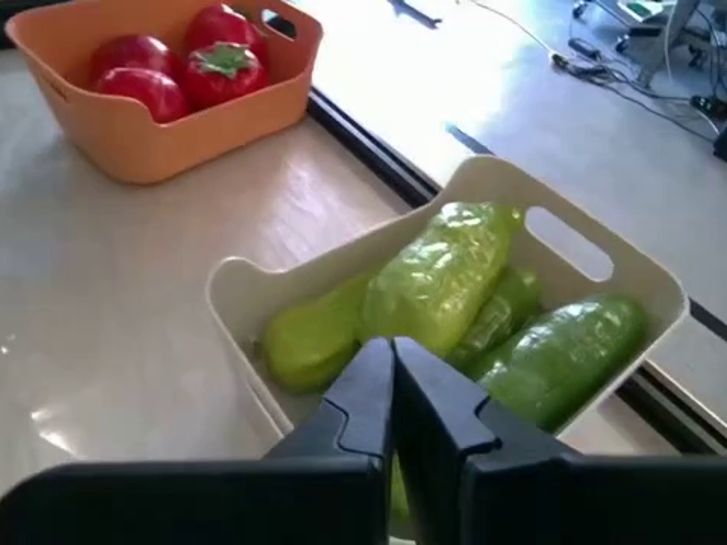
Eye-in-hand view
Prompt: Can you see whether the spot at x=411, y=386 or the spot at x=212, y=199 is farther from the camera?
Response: the spot at x=212, y=199

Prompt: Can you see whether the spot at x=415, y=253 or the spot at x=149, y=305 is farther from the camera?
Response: the spot at x=149, y=305

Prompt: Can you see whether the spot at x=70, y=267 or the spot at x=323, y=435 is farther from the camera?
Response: the spot at x=70, y=267

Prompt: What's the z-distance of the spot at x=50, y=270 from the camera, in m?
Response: 0.293 m

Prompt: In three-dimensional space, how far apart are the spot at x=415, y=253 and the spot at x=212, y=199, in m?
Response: 0.192 m

